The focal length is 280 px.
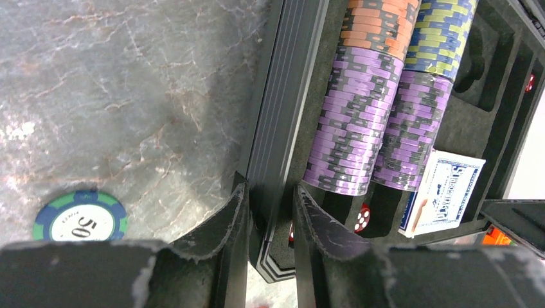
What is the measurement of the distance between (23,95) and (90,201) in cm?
5.5

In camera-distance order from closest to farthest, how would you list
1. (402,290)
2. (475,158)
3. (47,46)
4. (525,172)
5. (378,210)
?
(402,290) < (47,46) < (378,210) < (475,158) < (525,172)

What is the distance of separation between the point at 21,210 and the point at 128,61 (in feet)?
0.277

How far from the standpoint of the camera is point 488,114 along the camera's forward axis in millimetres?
241

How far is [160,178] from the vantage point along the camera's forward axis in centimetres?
15.8

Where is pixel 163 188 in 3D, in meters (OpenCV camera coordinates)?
(-0.066, 0.019, 0.160)

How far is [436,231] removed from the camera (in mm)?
241

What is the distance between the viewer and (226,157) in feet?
0.579

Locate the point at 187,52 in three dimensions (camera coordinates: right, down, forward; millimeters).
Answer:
(-47, -54, 144)

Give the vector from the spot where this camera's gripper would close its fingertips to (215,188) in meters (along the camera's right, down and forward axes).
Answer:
(-0.038, 0.003, 0.030)

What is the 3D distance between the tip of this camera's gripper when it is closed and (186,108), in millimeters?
65

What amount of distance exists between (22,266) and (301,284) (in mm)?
87

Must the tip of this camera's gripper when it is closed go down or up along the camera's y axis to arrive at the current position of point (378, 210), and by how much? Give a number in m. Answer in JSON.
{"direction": "down", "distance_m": 0.022}

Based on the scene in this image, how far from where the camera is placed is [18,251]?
33 mm

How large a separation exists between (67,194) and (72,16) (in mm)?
81

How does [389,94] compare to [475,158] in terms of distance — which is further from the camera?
[475,158]

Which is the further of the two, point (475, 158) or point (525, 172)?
point (525, 172)

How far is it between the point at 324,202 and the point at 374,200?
0.045 meters

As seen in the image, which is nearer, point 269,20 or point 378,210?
point 269,20

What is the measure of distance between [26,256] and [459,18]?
200 millimetres

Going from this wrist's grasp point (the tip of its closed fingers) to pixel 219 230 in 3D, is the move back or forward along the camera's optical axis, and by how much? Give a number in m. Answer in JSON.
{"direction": "back", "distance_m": 0.065}

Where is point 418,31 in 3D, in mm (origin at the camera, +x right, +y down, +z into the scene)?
(81, -71, 158)

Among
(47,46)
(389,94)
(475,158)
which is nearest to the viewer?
(47,46)

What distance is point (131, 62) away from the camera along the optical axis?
0.433 feet

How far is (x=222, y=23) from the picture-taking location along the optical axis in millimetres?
149

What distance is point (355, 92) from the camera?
0.447ft

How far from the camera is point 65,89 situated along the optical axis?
122mm
